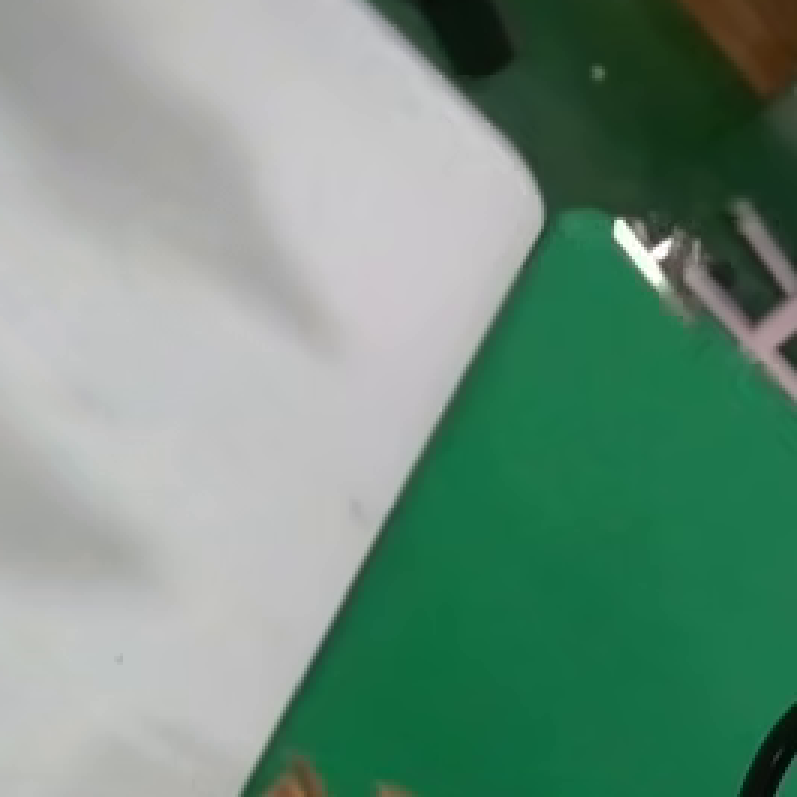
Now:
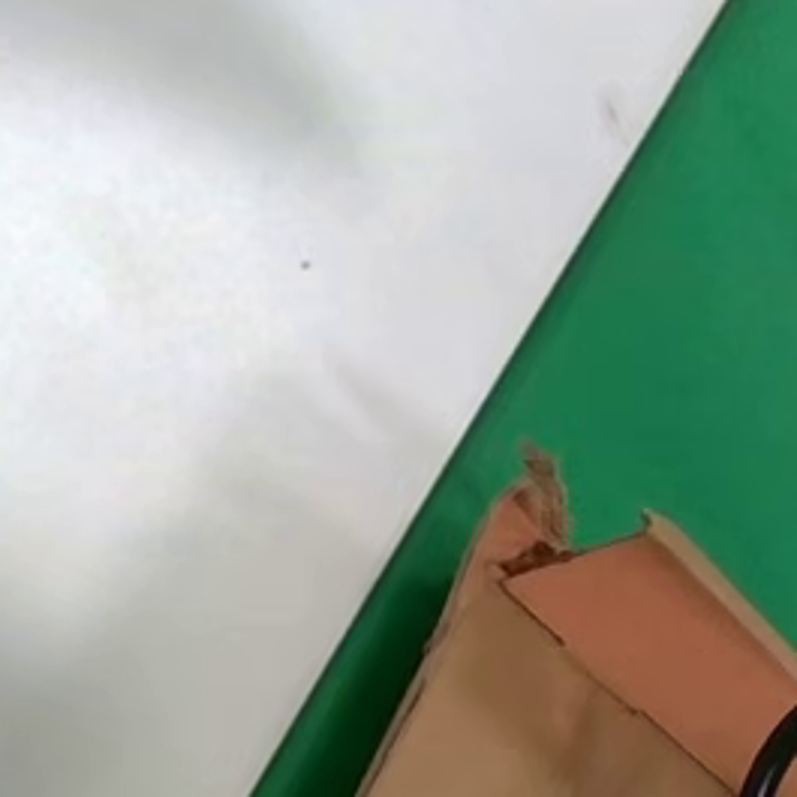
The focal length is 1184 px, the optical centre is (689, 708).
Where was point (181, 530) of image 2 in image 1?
out of view
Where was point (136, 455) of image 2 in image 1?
out of view
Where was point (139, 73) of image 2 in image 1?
out of view
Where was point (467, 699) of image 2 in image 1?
out of view
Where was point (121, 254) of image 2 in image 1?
out of view
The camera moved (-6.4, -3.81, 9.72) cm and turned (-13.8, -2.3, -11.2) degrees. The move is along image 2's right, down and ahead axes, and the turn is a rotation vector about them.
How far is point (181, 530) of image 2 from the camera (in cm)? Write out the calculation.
In image 1: out of view, so can't triangulate
Depth by eye ~ 23.8 cm
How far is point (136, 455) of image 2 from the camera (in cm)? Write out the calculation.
In image 1: out of view, so can't triangulate
Depth by eye ~ 23.3 cm
